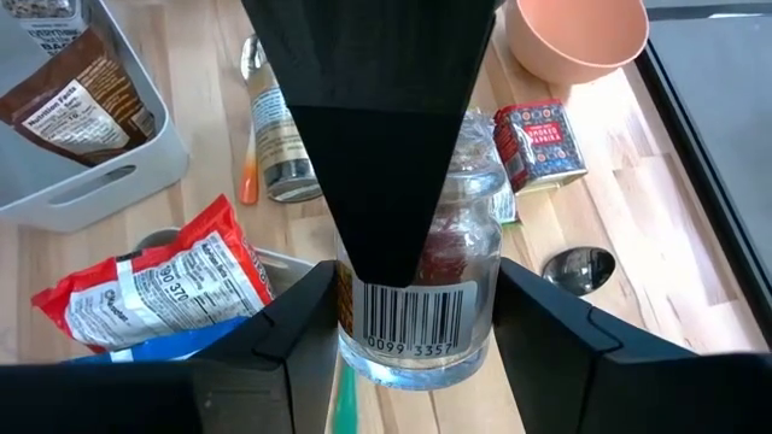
Query: If a cloth were dragged sideways across the view toward the left, which would be the final one it met, the spice jar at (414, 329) or the blue packet at (173, 347)?
Result: the blue packet
Query: If I push the red ramen packet at (164, 289) from its left side, will it move away from the centre or toward the centre of the photo?
Result: toward the centre
Query: To push the blue packet at (173, 347) off the farther of the photo's left and right edges, which side of it do I poke, right or left?
Result: left
Query: If a pointer landed on the red ramen packet at (164, 289) when it was meant for the spice jar, which direction would correct it, right or left?
Result: right
Query: Assuming identical actual sizes, which would cover fewer pixels: the red ramen packet at (164, 289) or the spice jar?
Result: the red ramen packet
